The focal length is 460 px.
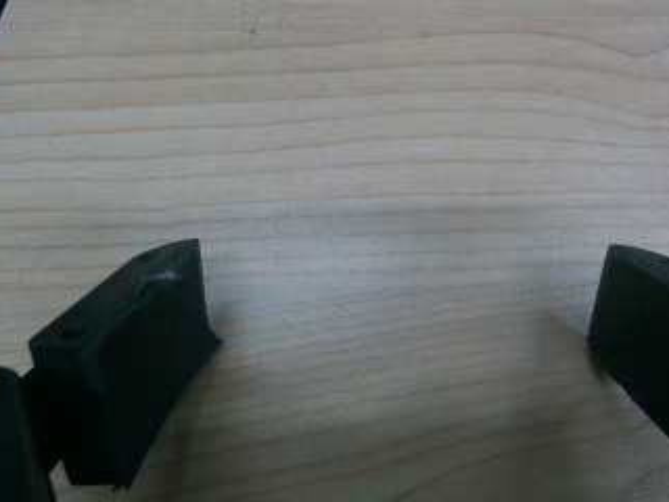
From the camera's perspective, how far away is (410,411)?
9.4 cm

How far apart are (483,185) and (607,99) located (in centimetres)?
5.0

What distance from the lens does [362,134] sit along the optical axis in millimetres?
127

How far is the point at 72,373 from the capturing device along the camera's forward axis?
6.3 centimetres

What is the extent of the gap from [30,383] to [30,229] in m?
0.069

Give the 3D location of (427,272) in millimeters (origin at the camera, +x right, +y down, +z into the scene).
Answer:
(22, 5, 108)

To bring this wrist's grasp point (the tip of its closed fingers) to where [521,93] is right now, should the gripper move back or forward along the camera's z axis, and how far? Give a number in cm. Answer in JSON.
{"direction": "forward", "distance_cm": 1.8}

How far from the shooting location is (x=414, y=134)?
0.413 ft

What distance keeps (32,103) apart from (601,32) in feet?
0.580

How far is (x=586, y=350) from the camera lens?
98mm

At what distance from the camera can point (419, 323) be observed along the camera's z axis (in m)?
0.103

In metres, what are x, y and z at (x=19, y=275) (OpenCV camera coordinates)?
(-0.076, 0.006, 0.113)

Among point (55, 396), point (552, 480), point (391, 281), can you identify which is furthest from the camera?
point (391, 281)

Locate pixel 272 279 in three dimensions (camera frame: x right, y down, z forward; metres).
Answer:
(-0.014, 0.007, 0.109)

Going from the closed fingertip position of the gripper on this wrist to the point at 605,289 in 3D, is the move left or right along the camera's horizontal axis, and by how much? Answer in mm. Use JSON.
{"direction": "right", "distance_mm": 34}

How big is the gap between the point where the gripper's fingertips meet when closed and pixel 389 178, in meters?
0.028

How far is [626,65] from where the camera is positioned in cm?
13.4

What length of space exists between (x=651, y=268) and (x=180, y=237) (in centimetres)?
10.1

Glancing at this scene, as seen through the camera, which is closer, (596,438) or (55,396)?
(55,396)

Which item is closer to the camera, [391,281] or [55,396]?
[55,396]

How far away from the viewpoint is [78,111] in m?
0.135

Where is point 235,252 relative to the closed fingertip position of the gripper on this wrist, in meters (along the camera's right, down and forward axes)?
(-0.040, -0.007, 0.000)

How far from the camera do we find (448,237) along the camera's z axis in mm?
112

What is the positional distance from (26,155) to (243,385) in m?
0.091

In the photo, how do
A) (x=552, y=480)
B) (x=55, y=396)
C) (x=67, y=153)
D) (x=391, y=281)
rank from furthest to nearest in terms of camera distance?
1. (x=67, y=153)
2. (x=391, y=281)
3. (x=552, y=480)
4. (x=55, y=396)

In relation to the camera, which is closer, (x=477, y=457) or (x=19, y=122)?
(x=477, y=457)
